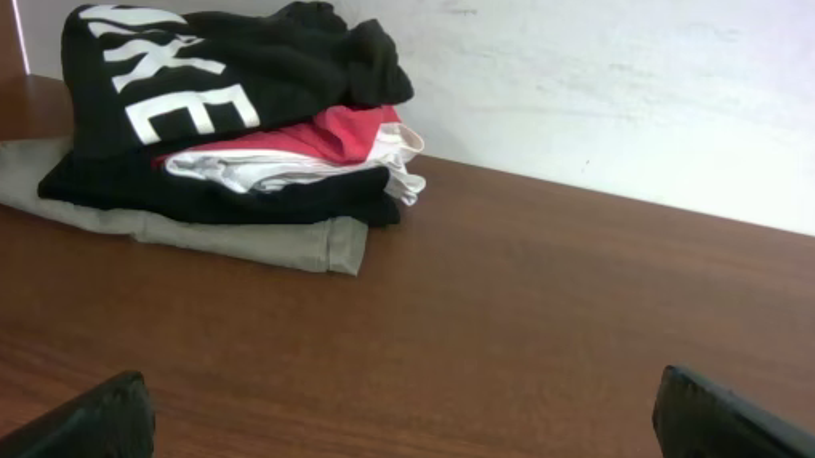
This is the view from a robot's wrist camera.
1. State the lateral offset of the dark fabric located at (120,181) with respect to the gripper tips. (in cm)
The lateral move that lines the hand up with the dark fabric located at (120,181) is 21.3 centimetres to the left.
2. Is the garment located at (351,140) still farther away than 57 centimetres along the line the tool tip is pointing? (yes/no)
no
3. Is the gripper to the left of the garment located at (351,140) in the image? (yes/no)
no
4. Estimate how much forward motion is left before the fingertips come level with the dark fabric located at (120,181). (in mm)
In the pointing direction, the distance still to close between the jaws and the dark fabric located at (120,181) is 283 millimetres.
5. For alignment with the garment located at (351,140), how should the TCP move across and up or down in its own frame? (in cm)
The sideways and vertical offset from the gripper's axis to the garment located at (351,140) is 4.5 centimetres to the left and 5.8 centimetres down.
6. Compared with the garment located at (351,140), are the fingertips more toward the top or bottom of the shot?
The fingertips are nearer the bottom of the shot than the garment located at (351,140).
